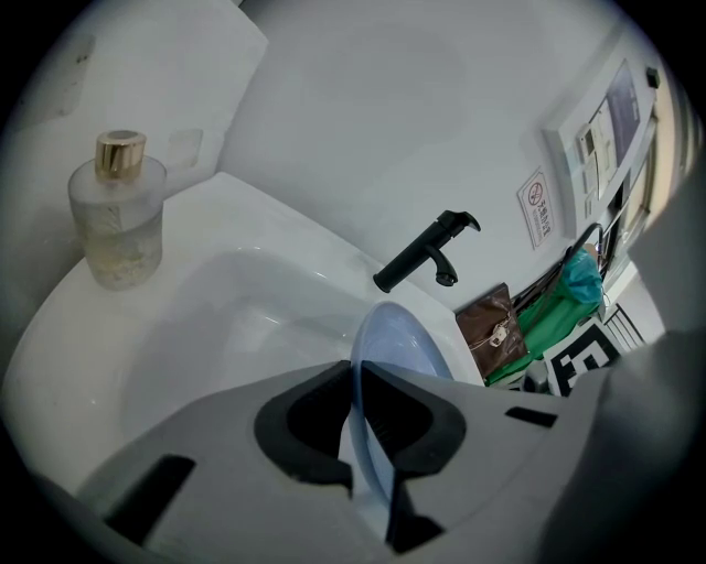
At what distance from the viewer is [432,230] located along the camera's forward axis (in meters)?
0.24

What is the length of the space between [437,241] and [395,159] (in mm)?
166

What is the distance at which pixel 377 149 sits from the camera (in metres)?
0.24

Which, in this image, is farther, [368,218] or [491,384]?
[491,384]

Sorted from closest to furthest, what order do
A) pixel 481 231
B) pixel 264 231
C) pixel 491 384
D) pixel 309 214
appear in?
pixel 264 231
pixel 309 214
pixel 481 231
pixel 491 384

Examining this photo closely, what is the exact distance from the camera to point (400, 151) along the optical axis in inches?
9.62

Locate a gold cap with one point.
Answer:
(120,156)

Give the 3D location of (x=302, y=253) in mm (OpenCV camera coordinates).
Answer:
(-73, -40, 235)

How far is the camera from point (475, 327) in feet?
1.60

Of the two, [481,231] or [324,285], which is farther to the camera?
[481,231]

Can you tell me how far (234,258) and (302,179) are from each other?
189 millimetres

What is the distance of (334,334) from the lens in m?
0.29

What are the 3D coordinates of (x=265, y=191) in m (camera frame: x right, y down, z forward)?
(-0.164, -0.168, 0.267)

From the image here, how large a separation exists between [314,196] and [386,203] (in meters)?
0.14

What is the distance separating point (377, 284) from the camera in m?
0.31

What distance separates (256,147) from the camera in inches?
8.48

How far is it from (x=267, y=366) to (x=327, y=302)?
12.7 centimetres

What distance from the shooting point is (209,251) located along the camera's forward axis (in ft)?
0.46
